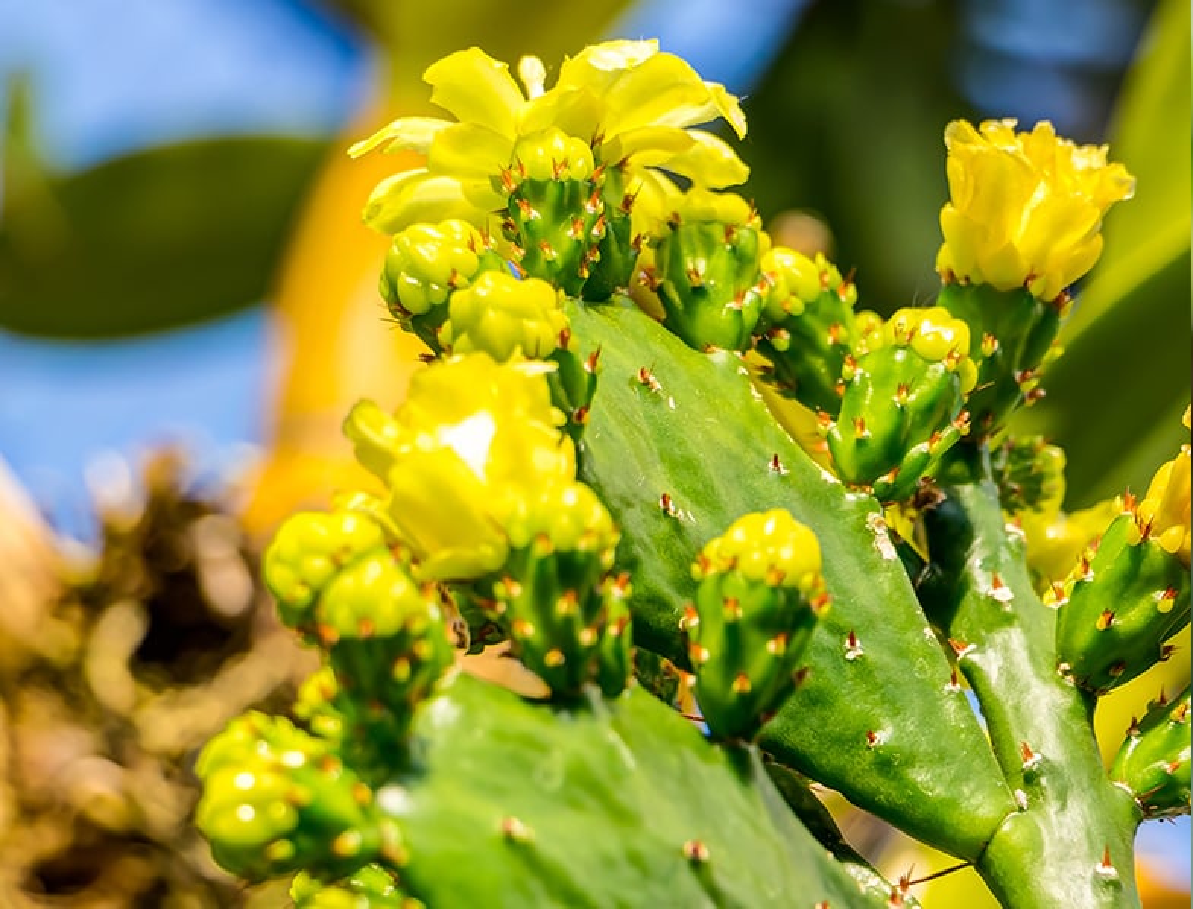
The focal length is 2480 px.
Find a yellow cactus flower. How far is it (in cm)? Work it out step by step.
Pixel: (579, 105)
Opposite edges: (351, 154), (734, 102)
Size in pixels = √((734 - 351)² + (154 - 102)²) = 387 px
Real size ≈ 6.8 cm
Depth = focal length × real size / size in pixels = 2480 × 6.8 / 387 = 43.6 cm
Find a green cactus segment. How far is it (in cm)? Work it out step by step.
Pixel: (746, 465)
Opposite edges: (573, 306), (984, 844)
Size in pixels = √((984 - 573)² + (844 - 306)²) = 677 px
Real size ≈ 11.4 cm
Depth = focal length × real size / size in pixels = 2480 × 11.4 / 677 = 41.8 cm
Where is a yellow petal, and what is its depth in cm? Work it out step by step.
Pixel: (418, 202)
Opposite edges: (365, 205), (484, 210)
Size in pixels = √((484 - 365)² + (210 - 205)²) = 119 px
Real size ≈ 2.1 cm
Depth = focal length × real size / size in pixels = 2480 × 2.1 / 119 = 43.8 cm
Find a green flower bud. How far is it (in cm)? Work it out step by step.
Pixel: (751, 619)
Opposite edges: (727, 737), (775, 509)
Size in pixels = √((775 - 727)² + (737 - 509)²) = 233 px
Real size ≈ 3.5 cm
Depth = focal length × real size / size in pixels = 2480 × 3.5 / 233 = 37.3 cm
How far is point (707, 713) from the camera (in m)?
0.375
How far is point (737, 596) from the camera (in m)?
0.371
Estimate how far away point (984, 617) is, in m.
0.438
